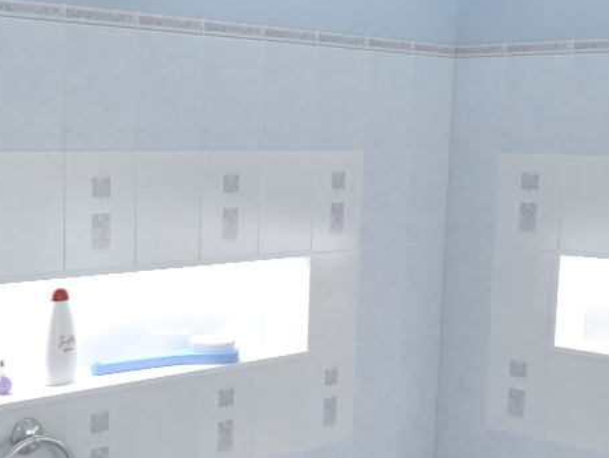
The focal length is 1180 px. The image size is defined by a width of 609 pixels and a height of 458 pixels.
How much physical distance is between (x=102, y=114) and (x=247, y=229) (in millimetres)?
669

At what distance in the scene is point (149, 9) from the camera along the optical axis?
3.30m

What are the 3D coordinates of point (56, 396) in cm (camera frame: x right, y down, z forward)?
(-67, 45, 314)

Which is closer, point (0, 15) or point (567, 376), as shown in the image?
point (0, 15)

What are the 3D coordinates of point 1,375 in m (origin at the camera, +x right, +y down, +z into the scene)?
(-0.82, 0.39, 3.10)

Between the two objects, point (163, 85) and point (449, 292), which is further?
point (449, 292)

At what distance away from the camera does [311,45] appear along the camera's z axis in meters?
3.82

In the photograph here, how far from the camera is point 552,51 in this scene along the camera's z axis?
4.15 m

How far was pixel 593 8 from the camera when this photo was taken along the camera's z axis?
4.05 m

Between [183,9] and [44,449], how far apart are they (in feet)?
4.28

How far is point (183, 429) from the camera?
11.5 feet

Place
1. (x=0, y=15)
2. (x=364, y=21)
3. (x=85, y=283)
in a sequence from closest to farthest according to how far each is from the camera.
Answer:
1. (x=0, y=15)
2. (x=85, y=283)
3. (x=364, y=21)

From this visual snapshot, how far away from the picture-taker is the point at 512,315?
4.28 metres

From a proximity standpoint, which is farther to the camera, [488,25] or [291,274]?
[488,25]

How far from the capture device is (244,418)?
372 centimetres

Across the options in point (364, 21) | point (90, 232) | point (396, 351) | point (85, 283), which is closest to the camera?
point (90, 232)

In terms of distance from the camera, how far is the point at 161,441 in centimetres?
345

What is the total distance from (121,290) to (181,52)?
0.73 m

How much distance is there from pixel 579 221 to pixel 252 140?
1.20 m

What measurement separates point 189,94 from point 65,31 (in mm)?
472

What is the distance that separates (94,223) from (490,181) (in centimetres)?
168

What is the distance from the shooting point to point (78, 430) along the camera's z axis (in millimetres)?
3210

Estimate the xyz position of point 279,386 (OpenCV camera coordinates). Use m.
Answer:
(-0.08, 0.52, 3.83)
